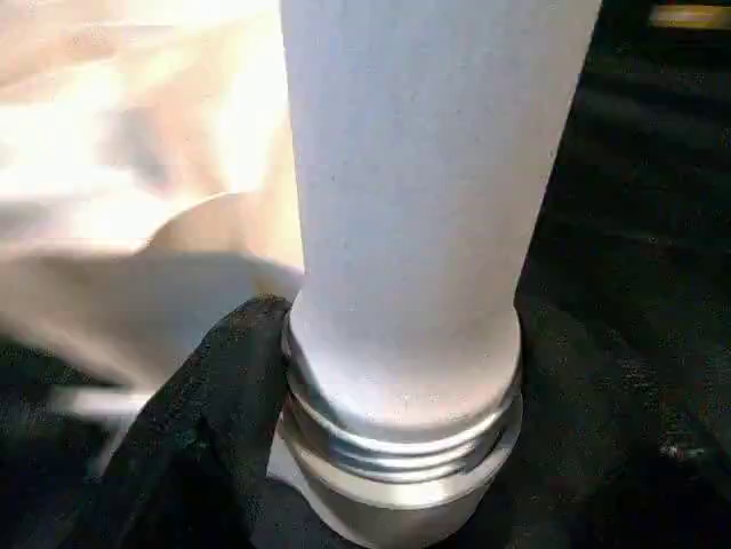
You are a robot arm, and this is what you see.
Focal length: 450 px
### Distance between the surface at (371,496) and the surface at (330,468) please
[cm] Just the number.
1.0

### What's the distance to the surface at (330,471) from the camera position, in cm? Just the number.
8.9

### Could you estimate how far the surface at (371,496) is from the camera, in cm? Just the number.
8.5

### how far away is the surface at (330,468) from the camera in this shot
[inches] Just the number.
3.5

